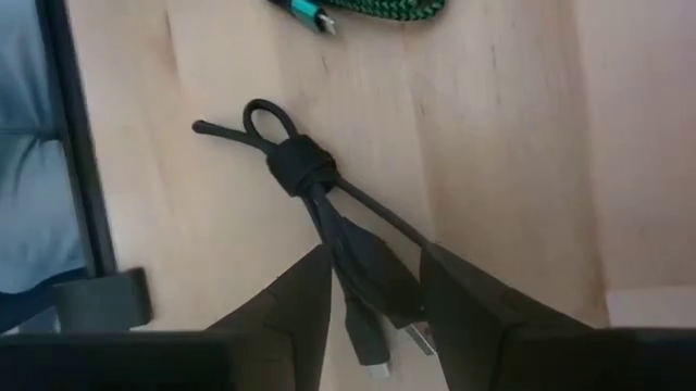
How far to the left or right of where the gripper is pointing is the plug near (312, 22)?
A) right 0.02 metres
B) left 0.02 metres
Answer: B)
Approach-axis distance from fingertips to the plug near (312, 22), please.
A) 0.03 metres
B) 0.02 metres
C) 0.05 metres
Answer: A)
